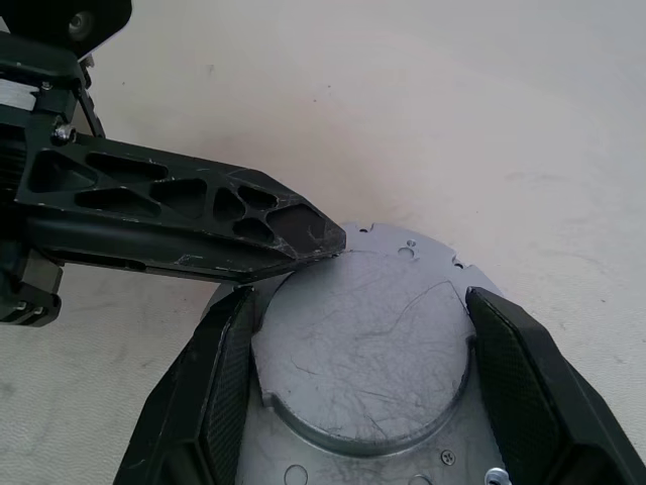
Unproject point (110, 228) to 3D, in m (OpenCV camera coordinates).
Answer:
(-0.043, -0.002, 0.082)

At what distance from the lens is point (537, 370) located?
7.0cm

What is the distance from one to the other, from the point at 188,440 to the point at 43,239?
52 mm

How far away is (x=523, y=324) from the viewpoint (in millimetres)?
80

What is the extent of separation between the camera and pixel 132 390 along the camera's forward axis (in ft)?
0.42

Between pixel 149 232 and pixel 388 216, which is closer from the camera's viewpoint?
pixel 149 232

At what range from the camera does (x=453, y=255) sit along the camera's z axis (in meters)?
0.12

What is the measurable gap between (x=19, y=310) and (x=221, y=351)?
0.05 metres

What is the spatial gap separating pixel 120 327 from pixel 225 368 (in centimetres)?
8.7

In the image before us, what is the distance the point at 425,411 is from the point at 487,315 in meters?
0.03

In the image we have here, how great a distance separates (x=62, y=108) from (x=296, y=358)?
0.08m

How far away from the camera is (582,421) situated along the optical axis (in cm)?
6.2

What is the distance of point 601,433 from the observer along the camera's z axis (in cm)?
6.1

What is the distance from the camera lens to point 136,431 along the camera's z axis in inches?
2.45

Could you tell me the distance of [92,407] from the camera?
126mm

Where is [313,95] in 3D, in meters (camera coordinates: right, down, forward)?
(-0.003, -0.093, 0.255)

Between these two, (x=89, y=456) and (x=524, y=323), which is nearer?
(x=524, y=323)

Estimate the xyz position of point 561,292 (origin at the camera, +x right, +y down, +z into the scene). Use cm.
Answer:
(9.6, 2.0, 15.6)

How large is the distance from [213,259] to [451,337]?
5.8 cm

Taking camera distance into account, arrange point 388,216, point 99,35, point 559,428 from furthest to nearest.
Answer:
1. point 388,216
2. point 99,35
3. point 559,428

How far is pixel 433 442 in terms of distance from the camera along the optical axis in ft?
0.27

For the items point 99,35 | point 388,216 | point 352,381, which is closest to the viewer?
point 352,381

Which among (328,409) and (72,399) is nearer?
(328,409)
